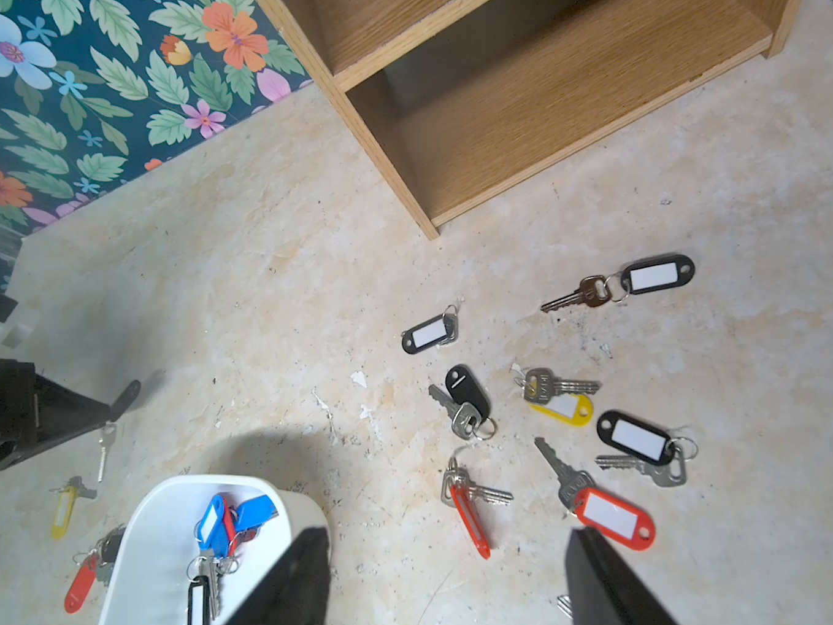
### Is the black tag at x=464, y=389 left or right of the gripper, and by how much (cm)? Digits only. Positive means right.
2.1

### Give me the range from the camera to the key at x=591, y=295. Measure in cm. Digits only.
31.7

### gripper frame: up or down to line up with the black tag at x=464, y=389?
down

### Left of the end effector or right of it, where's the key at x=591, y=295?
right

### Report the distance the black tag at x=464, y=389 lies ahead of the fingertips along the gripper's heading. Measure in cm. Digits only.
20.5

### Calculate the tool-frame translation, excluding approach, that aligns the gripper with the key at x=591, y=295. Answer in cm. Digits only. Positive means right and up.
[11.7, -4.0]

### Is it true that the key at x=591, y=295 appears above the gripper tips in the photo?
yes

